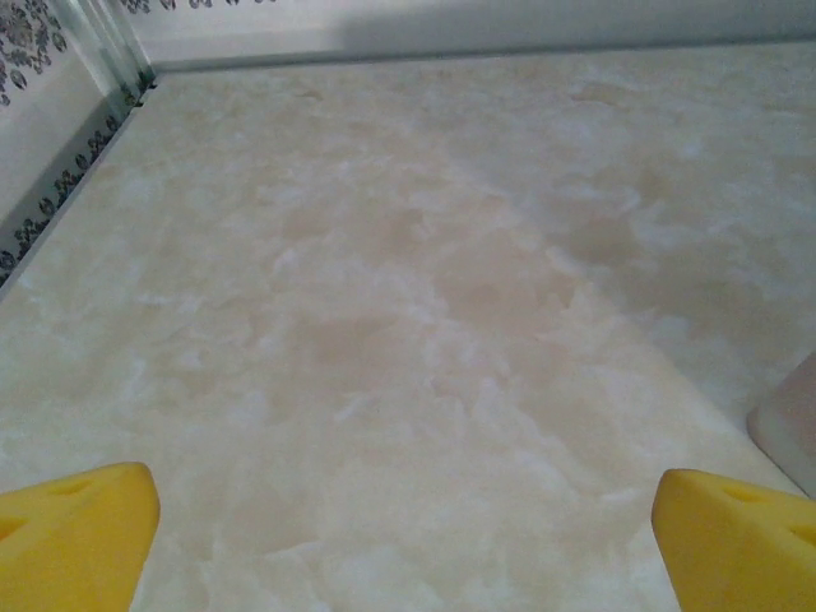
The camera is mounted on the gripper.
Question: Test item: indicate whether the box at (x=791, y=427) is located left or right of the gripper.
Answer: right

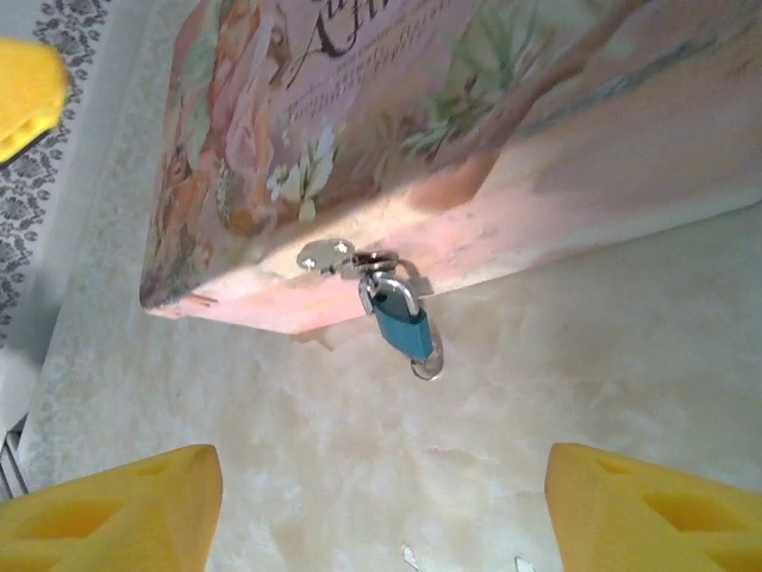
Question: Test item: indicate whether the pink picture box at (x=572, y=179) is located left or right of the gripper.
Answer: right

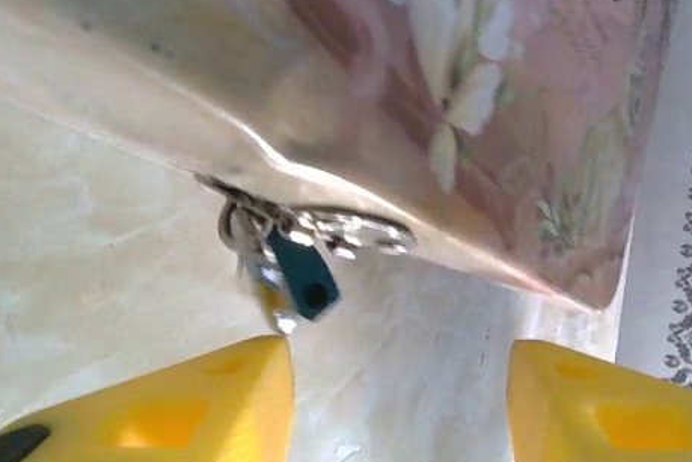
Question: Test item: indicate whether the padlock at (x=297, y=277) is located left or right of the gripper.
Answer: left

